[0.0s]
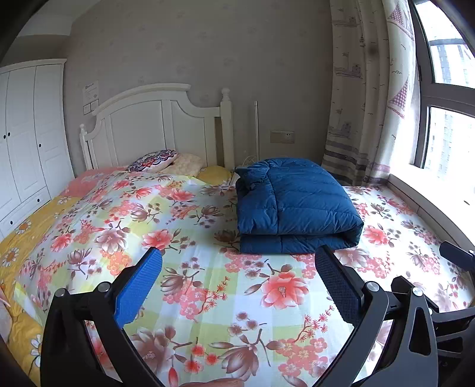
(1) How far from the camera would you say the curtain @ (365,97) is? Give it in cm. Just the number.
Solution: 62.3
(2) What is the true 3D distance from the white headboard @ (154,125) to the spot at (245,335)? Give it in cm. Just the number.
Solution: 142.1
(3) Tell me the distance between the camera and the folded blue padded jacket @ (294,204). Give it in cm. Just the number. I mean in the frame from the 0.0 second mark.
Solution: 32.9
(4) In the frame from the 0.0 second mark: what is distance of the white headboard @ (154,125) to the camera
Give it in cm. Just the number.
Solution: 121.8
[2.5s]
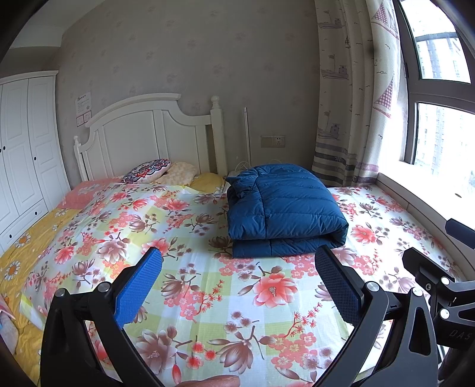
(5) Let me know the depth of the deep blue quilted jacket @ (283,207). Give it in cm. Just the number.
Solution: 36.1
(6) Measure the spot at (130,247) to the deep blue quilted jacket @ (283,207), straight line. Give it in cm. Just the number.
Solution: 37.5
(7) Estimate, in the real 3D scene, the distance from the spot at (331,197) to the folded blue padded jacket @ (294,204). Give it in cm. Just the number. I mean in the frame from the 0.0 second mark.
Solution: 8.7
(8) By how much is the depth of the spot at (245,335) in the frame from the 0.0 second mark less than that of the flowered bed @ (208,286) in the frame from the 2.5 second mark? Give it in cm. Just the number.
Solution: 11.1
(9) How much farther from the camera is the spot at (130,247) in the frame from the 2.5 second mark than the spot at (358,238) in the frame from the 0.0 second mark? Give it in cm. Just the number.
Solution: 8.0
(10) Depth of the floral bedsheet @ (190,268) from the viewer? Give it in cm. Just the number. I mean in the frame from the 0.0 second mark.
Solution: 31.8
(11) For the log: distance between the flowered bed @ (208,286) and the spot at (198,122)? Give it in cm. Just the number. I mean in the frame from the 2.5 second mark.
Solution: 115.2
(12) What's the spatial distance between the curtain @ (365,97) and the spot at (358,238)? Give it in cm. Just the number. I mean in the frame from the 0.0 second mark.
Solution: 73.7
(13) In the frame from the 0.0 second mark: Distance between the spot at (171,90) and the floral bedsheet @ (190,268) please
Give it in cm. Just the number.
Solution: 125.3
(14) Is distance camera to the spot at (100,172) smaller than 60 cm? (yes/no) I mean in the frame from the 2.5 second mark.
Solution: No.
